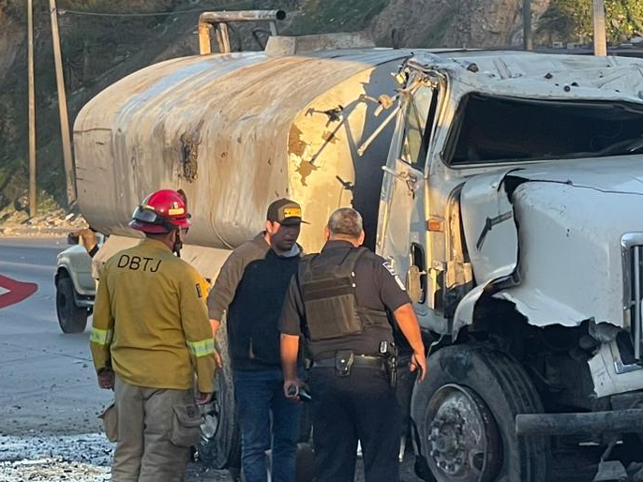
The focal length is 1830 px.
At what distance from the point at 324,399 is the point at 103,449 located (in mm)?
4634

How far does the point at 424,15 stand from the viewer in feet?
166

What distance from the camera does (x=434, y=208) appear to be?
10.9 metres

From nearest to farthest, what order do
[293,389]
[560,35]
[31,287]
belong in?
[31,287] < [293,389] < [560,35]

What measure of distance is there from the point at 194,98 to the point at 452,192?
3.91 m

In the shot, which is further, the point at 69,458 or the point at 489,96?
the point at 69,458

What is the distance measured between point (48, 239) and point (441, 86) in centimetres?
3310

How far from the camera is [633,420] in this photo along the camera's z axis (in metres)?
9.59

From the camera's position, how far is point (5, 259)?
113ft

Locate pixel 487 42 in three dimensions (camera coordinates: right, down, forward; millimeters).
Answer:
(4286, -5108, 47061)

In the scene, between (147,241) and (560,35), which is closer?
(147,241)

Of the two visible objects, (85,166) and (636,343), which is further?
(85,166)

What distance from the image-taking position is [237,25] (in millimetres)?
17291

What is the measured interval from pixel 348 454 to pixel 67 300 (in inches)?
481

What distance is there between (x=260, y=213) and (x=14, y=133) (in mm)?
51897

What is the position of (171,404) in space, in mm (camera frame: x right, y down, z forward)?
(-760, 827, 9278)

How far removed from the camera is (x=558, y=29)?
45.6 meters

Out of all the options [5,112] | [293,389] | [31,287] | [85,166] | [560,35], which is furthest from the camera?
[5,112]

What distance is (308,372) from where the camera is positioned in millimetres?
9268

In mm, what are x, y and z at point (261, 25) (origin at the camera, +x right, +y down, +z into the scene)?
(-554, -1977, 16875)

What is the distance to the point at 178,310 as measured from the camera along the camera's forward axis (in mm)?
9337

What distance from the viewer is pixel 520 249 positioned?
10260mm

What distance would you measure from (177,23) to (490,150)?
172 ft
